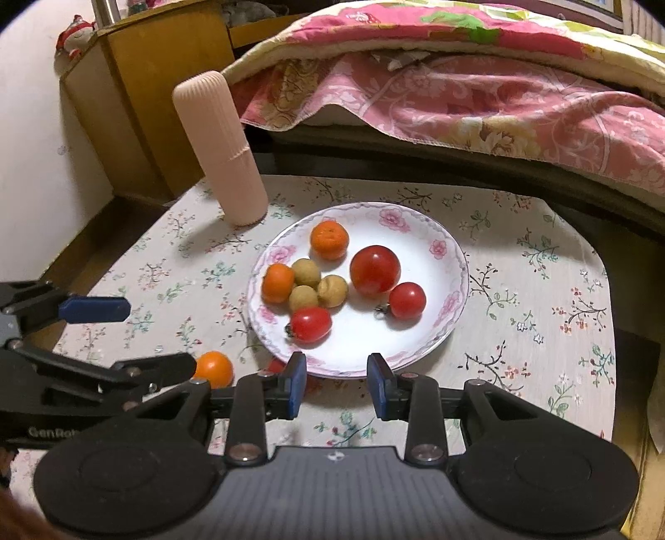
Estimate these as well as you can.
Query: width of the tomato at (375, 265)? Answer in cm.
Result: 4.0 cm
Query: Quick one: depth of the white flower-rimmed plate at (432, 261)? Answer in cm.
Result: 26.4 cm
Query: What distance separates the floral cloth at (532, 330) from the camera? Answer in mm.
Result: 217 mm
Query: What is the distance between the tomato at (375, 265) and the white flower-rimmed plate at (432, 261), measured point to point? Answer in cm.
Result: 6.2 cm
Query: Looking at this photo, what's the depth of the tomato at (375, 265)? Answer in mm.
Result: 238 mm
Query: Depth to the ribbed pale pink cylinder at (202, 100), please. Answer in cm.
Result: 23.6 cm
